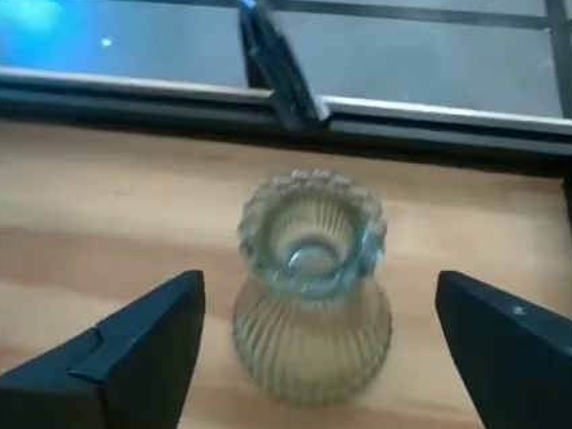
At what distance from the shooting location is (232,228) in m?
0.225

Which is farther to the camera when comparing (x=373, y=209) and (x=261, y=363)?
(x=261, y=363)

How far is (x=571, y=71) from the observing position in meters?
1.401

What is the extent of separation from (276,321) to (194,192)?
10.8 centimetres

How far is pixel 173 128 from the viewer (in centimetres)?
26.6

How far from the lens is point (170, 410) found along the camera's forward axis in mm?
83

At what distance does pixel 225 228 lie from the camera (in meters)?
0.227

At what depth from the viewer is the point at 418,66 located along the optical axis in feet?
4.769

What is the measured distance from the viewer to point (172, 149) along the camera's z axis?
254 millimetres

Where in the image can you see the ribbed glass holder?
(311,282)

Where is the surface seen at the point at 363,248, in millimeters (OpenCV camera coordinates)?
(21, 9, 118)

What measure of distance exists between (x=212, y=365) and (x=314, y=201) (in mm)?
103

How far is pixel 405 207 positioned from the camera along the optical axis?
22.5 centimetres

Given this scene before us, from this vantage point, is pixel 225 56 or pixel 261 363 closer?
pixel 261 363

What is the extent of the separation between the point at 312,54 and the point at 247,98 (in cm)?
134.7

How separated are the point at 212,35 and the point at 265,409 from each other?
1.509m

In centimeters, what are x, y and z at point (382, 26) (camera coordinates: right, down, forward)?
(34.8, -68.0, 156.7)

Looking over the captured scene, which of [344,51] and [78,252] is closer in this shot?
[78,252]
